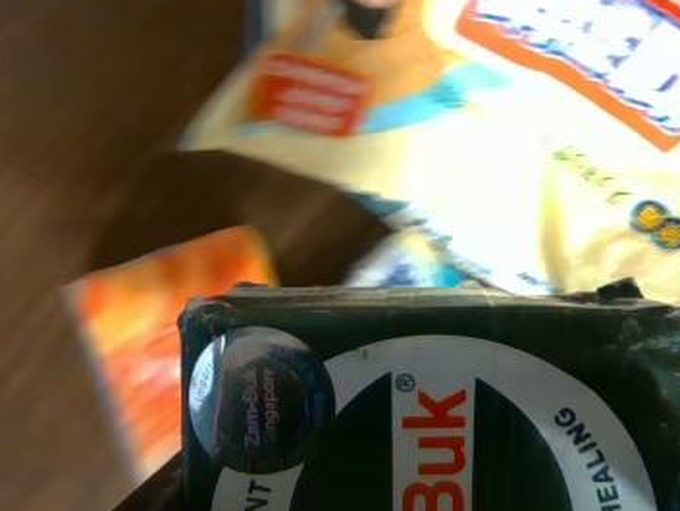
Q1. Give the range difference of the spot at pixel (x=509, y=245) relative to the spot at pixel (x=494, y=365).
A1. roughly 145mm

